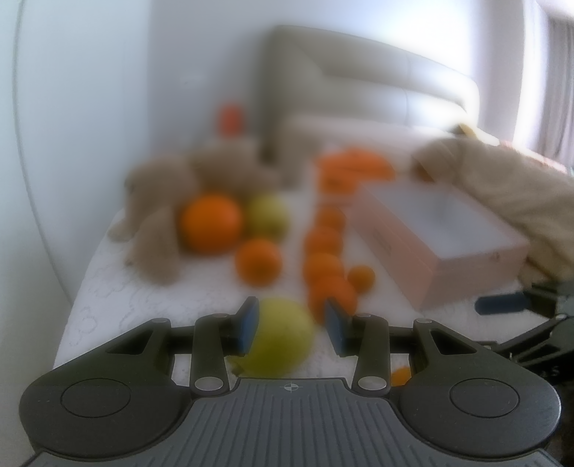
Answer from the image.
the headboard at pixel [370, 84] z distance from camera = 151 cm
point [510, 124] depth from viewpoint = 175 cm
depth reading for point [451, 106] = 172 cm
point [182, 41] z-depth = 125 cm
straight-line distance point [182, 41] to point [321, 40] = 81 cm
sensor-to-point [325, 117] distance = 143 cm
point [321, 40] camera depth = 132 cm
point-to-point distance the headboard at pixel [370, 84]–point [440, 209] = 141 cm
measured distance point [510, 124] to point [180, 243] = 278 cm
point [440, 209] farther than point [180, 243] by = 11 cm
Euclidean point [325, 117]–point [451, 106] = 117 cm
